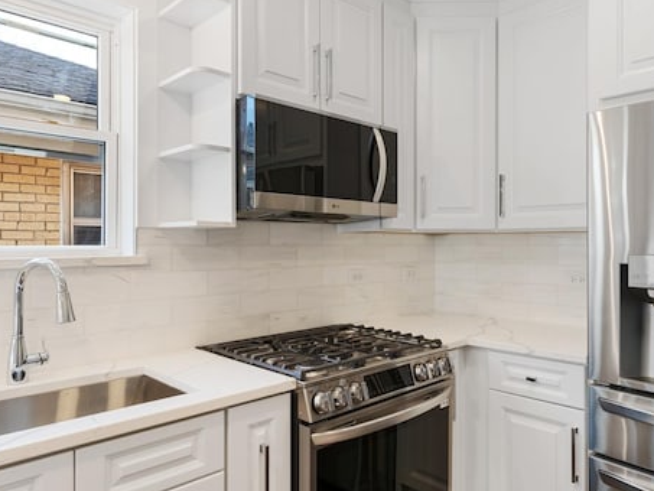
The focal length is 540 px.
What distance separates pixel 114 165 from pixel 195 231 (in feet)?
1.26

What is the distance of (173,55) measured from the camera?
2074mm

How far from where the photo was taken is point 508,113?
251cm

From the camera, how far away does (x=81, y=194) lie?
2000 mm

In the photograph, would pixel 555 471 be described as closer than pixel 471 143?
Yes

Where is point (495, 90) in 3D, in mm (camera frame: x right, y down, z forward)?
(821, -755, 2551)

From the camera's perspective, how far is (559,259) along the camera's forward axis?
269cm

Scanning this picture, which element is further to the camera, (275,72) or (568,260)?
(568,260)

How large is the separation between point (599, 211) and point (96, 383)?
176cm

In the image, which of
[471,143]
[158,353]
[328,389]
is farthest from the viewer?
[471,143]

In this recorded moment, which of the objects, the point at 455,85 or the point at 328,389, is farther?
the point at 455,85

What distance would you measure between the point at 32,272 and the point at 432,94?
6.15ft

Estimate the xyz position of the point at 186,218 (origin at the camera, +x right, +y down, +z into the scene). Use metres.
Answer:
(-0.54, -0.11, 2.12)

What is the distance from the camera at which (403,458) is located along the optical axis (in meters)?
2.01

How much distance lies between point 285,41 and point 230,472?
1.50 m

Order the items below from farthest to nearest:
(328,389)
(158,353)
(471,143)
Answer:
(471,143) → (158,353) → (328,389)

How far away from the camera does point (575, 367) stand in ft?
6.64

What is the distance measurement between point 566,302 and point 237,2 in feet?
6.74

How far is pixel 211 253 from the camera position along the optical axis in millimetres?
2199

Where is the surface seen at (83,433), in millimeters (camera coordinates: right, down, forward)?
(-558, 430, 1283)

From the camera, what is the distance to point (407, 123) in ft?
8.42

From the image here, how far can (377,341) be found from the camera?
2241 mm

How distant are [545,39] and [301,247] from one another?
1478 millimetres
